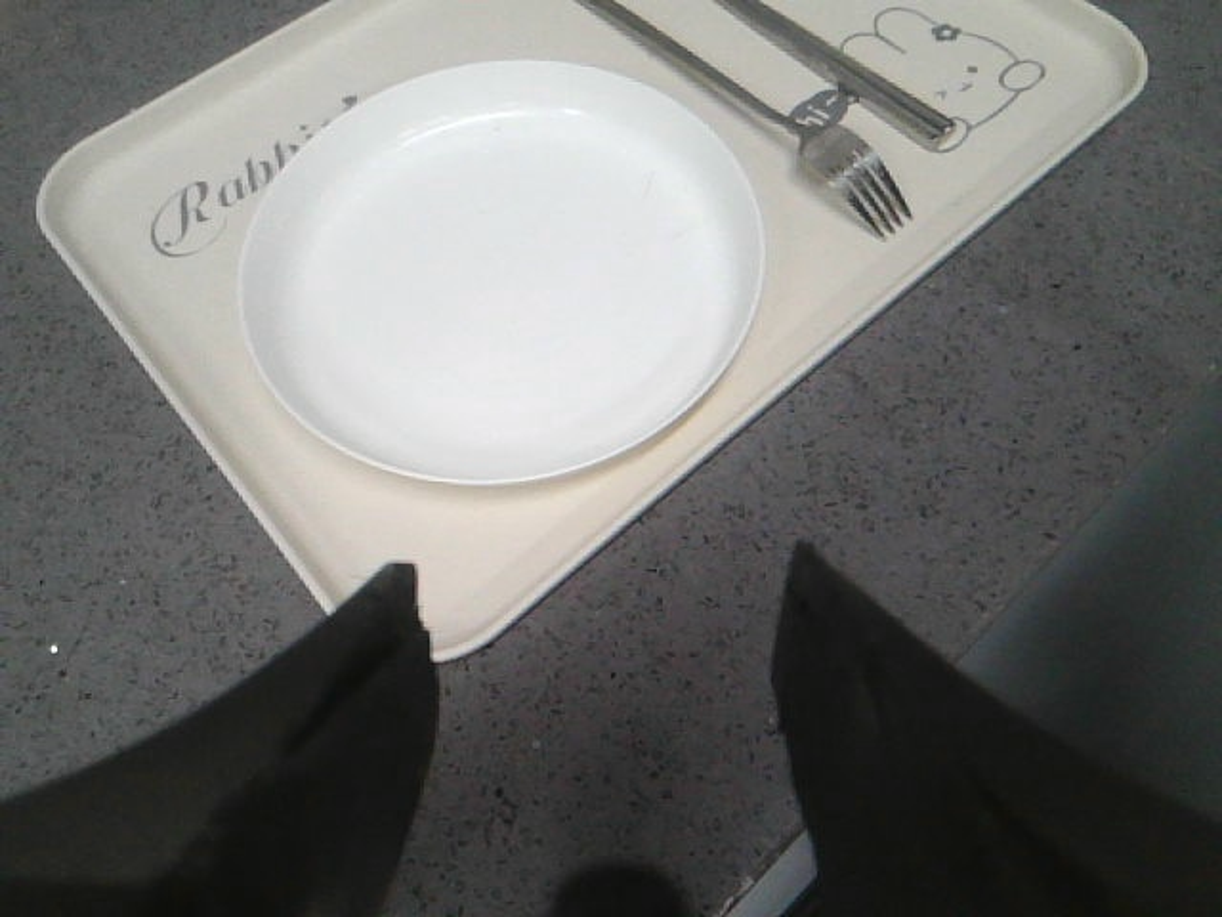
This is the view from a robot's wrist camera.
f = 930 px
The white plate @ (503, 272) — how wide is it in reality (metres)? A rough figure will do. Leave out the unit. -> 0.18
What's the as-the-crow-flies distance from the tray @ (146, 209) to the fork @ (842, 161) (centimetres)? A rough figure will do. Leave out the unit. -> 27
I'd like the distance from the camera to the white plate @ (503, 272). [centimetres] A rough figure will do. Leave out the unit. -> 35
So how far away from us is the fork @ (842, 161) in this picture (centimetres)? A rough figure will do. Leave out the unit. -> 35
